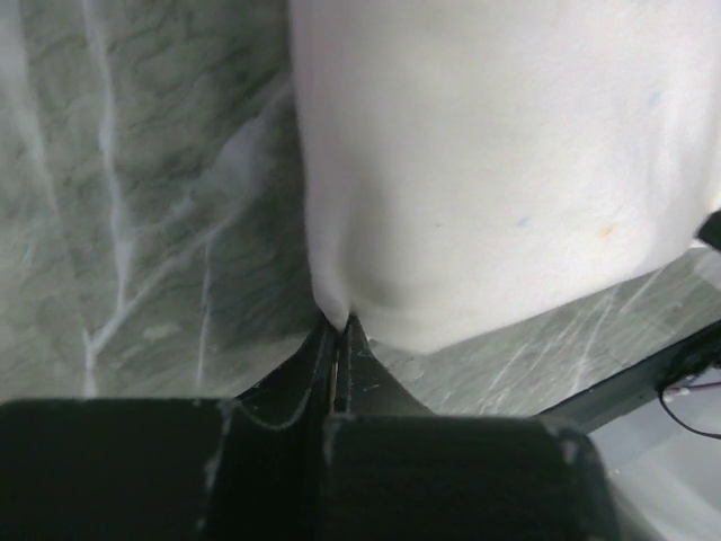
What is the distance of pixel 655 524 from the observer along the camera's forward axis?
42.09 inches

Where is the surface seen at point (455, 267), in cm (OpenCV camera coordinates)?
(3.3, -0.2, 15.0)

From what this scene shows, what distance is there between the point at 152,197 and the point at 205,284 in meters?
0.030

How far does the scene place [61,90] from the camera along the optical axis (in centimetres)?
7.7

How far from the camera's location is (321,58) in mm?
92

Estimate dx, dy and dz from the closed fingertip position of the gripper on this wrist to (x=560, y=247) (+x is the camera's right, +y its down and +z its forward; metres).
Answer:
(0.084, -0.028, 0.020)

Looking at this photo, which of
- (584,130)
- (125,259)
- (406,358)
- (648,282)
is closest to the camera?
(125,259)

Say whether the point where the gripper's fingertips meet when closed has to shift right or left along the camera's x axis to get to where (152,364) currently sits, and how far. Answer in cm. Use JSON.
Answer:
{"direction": "left", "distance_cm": 5.5}

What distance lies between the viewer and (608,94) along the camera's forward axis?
0.421ft

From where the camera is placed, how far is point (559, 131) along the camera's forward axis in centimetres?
12.9

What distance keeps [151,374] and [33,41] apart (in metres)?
0.091

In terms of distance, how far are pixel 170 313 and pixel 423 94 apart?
0.087 metres

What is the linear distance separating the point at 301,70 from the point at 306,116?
10mm

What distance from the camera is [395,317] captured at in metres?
0.158

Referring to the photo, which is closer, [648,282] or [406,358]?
[406,358]

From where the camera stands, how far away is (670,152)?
0.532ft

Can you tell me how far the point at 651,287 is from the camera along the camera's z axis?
0.890 feet

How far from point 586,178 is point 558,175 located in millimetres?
15

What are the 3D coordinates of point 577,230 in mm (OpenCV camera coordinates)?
(83, -16, 167)

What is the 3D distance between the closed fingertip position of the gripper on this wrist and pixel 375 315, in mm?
13

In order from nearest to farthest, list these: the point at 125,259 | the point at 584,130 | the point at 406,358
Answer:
1. the point at 125,259
2. the point at 584,130
3. the point at 406,358

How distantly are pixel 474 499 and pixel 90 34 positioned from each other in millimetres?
89

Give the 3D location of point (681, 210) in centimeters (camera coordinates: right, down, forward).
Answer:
(14.6, -2.9, 19.8)

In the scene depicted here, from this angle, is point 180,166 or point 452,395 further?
point 452,395

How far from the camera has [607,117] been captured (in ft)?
0.440

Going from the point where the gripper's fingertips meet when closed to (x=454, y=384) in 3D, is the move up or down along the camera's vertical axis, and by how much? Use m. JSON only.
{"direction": "down", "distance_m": 0.041}

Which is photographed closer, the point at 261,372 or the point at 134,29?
the point at 134,29
